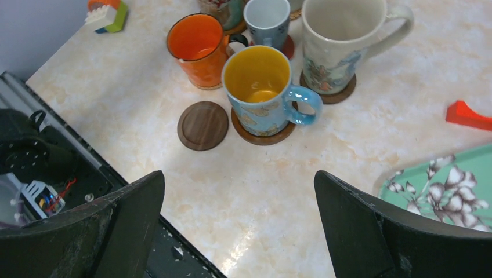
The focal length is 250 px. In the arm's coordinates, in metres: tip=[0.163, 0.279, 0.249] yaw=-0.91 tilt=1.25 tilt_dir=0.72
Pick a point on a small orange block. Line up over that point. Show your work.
Small orange block: at (462, 116)
Going straight down, the gripper lands at: (270, 213)
Offset right in the image ≈ 0.272 m
Offset up in the image ≈ 0.123 m
Image right, in the arm's axes = (cos(yaw), sin(yaw)) = (cos(-0.91), sin(-0.91)) = (0.614, -0.790)
Image up, in the arm's axes = (-sin(yaw), cos(yaw)) = (0.790, 0.614)
Move = offset right * image right + offset up * image up = 0.272 * (0.614, -0.790) + 0.123 * (0.790, 0.614) = (0.264, -0.139) m
Goal = tip + move = (0.163, 0.279) + (0.264, -0.139) = (0.427, 0.140) m
Distance to move = sqrt(0.264^2 + (-0.139)^2) = 0.298 m
Lined up before the move (within 0.02 m)? 0.298 >= 0.02, so no
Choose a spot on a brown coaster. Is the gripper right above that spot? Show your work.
Brown coaster: at (203, 121)
Going straight down, the gripper lands at: (270, 213)
Offset right in the image ≈ -0.107 m
Offset up in the image ≈ 0.151 m
Image right, in the arm's axes = (cos(yaw), sin(yaw)) = (cos(-0.91), sin(-0.91)) = (0.614, -0.790)
Image up, in the arm's axes = (-sin(yaw), cos(yaw)) = (0.790, 0.614)
Move = offset right * image right + offset up * image up = -0.107 * (0.614, -0.790) + 0.151 * (0.790, 0.614) = (0.054, 0.177) m
Goal = tip + move = (0.163, 0.279) + (0.054, 0.177) = (0.217, 0.456) m
Distance to move = sqrt(0.054^2 + 0.177^2) = 0.185 m
Lined up (within 0.02 m)? 0.185 >= 0.02, so no
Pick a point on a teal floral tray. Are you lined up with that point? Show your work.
Teal floral tray: at (441, 189)
Going straight down, the gripper lands at: (270, 213)
Offset right in the image ≈ 0.234 m
Offset up in the image ≈ 0.027 m
Image right, in the arm's axes = (cos(yaw), sin(yaw)) = (cos(-0.91), sin(-0.91)) = (0.614, -0.790)
Image up, in the arm's axes = (-sin(yaw), cos(yaw)) = (0.790, 0.614)
Move = offset right * image right + offset up * image up = 0.234 * (0.614, -0.790) + 0.027 * (0.790, 0.614) = (0.165, -0.168) m
Goal = tip + move = (0.163, 0.279) + (0.165, -0.168) = (0.328, 0.111) m
Distance to move = sqrt(0.165^2 + (-0.168)^2) = 0.235 m
Lined up (within 0.02 m)? 0.235 >= 0.02, so no
